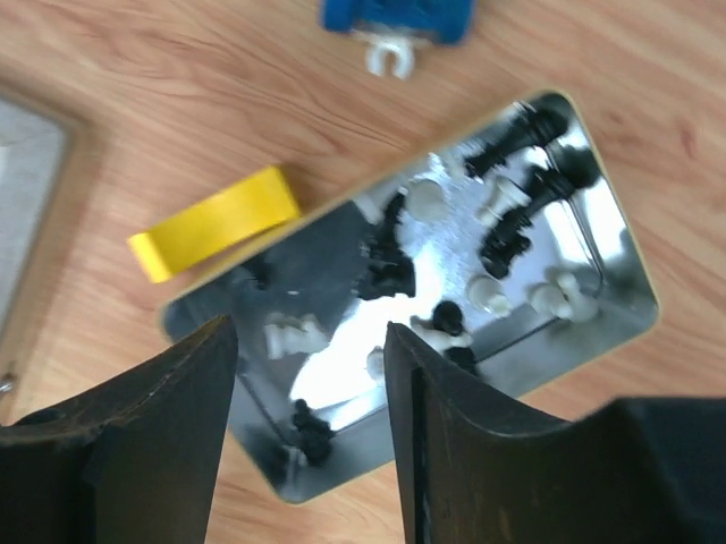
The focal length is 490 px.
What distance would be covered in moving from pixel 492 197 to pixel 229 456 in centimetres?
19.7

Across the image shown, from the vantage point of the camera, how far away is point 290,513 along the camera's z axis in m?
0.281

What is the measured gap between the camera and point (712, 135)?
24.2 centimetres

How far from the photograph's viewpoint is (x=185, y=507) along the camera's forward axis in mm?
96

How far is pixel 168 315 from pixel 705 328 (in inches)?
10.99

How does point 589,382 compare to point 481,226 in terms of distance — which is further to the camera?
point 589,382

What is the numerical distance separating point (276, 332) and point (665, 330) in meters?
0.203

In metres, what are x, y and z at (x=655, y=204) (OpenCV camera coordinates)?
(0.143, -0.033, 0.249)

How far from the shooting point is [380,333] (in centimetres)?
25.3

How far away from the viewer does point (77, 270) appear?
237 millimetres

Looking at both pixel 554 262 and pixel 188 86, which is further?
pixel 554 262

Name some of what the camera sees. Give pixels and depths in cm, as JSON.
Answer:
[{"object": "tin box", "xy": [606, 306], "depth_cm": 23.6}]

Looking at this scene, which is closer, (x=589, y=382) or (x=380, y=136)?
(x=380, y=136)

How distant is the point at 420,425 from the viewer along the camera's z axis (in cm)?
9.6

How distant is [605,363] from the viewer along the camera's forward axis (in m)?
0.270

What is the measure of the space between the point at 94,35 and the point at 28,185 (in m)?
0.074

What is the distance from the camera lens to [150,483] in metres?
0.078

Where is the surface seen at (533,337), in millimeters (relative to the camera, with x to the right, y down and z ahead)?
(86, 33, 253)
